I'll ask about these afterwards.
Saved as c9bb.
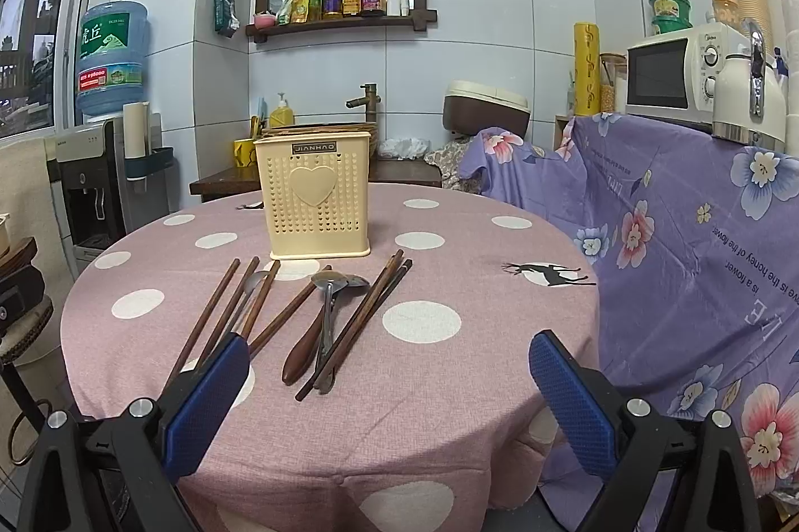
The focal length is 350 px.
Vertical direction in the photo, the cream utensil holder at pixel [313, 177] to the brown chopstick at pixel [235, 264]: down.
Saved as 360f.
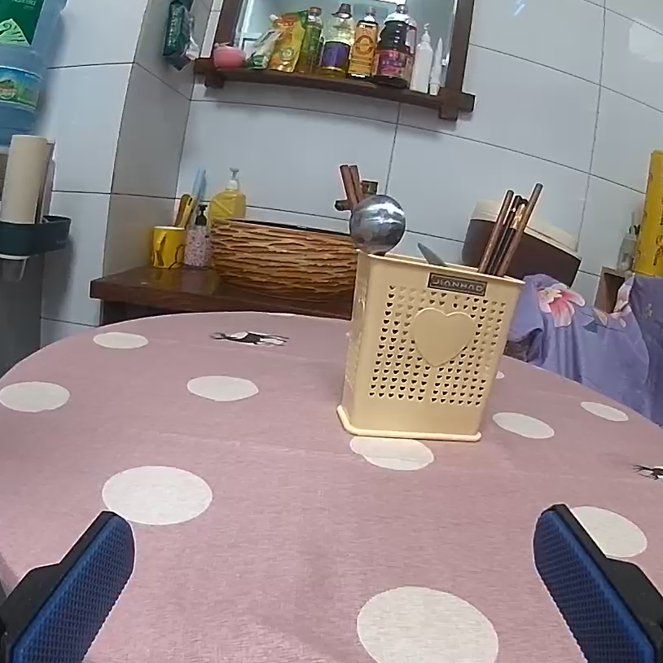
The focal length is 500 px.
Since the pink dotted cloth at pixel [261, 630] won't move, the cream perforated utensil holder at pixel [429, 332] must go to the left in the image to meet it.
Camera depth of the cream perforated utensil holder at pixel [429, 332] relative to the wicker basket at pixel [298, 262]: closer.
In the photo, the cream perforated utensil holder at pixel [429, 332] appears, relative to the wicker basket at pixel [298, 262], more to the right.
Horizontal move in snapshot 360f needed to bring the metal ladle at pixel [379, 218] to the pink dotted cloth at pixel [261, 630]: left.
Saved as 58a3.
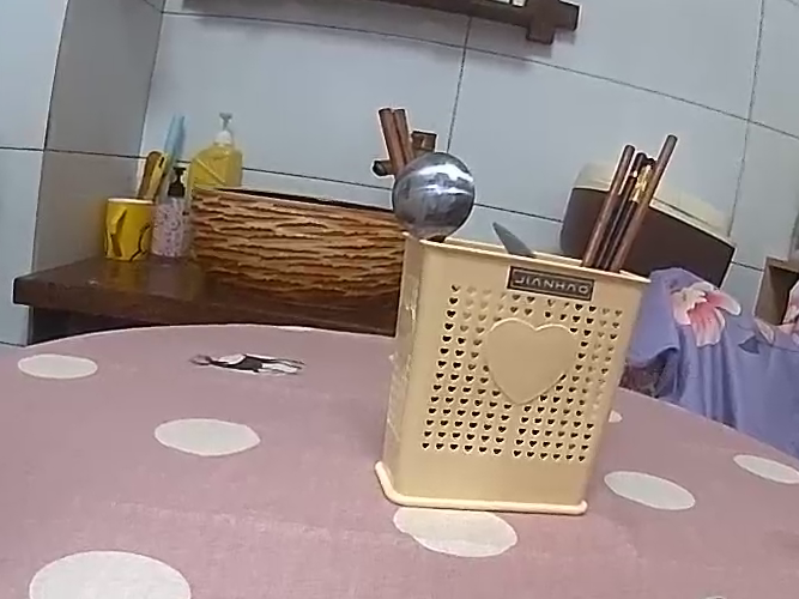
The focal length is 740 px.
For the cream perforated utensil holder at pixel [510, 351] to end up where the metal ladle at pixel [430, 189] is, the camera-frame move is 0.046 meters left, 0.089 meters up and 0.017 meters back.
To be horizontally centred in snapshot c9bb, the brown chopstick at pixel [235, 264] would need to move right.
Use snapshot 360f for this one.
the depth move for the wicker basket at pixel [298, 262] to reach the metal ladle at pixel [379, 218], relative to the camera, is closer
